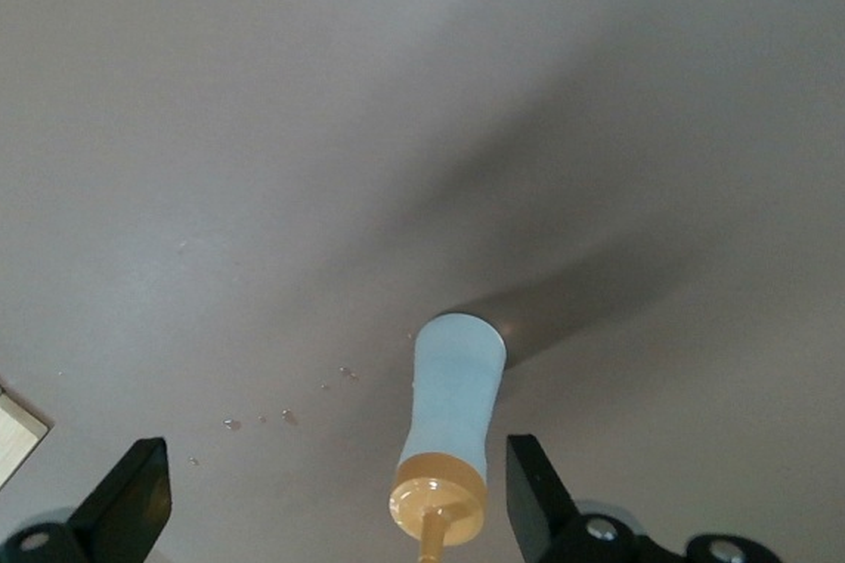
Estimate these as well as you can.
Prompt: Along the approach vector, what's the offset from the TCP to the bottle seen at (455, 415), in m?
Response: Approximately 0.181m

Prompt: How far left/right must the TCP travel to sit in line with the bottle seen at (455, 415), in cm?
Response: 6.1cm to the right

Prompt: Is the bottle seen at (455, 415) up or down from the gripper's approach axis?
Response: Down

